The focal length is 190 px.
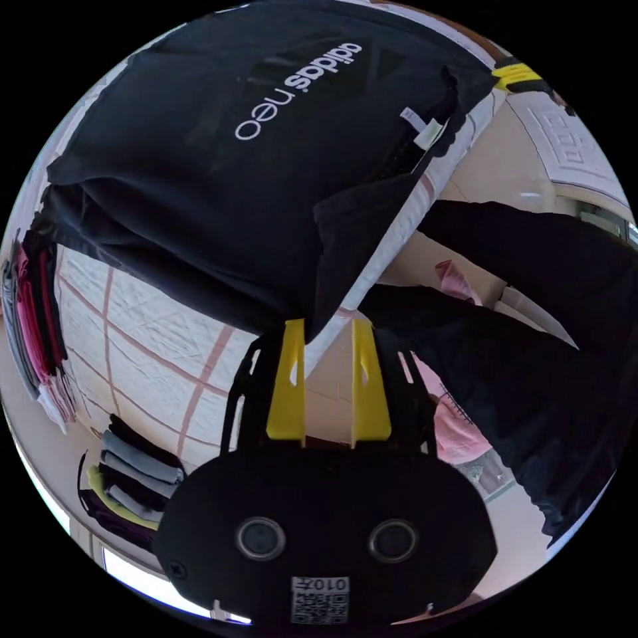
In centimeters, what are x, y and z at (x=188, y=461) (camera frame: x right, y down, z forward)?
(-30.2, 31.1, 29.4)

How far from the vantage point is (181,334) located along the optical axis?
15.9cm

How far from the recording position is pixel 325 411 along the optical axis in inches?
42.75

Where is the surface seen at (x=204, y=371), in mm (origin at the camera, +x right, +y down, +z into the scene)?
(-130, 52, 182)

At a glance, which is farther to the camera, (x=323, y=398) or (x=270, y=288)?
(x=323, y=398)

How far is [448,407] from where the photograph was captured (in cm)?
51.2

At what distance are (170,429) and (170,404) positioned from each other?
0.088 m

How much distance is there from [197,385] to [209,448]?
7.28 inches

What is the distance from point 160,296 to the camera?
14.0 cm

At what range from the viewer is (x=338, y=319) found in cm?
18.0

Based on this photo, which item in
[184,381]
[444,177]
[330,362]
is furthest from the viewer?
[330,362]

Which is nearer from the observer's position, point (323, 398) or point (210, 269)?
point (210, 269)

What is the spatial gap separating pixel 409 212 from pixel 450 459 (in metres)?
0.768

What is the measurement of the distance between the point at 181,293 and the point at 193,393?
0.451 feet

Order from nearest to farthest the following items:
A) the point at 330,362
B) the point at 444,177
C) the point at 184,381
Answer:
the point at 444,177 → the point at 184,381 → the point at 330,362

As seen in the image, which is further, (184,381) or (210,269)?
(184,381)

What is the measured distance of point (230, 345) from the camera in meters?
0.173

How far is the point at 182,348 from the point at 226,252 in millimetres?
115

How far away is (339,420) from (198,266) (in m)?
1.252

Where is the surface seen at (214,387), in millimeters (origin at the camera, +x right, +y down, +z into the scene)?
(-126, 73, 194)

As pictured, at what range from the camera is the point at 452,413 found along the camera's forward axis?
1.629 ft

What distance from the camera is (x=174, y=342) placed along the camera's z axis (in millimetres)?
162

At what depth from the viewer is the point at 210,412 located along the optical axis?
21.4cm
